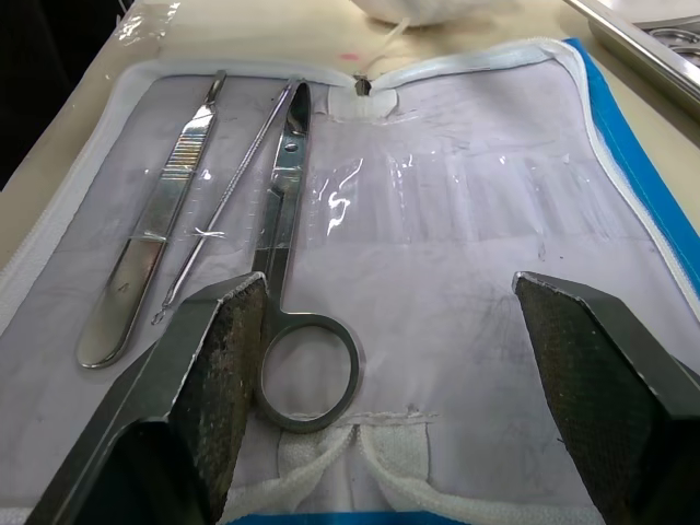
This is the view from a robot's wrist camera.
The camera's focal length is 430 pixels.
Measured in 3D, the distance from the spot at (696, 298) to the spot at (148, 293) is 12 centimetres.
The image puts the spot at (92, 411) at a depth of 8 centimetres.
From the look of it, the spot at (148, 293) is 9 centimetres from the camera.
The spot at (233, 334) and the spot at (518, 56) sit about 14 centimetres from each other.
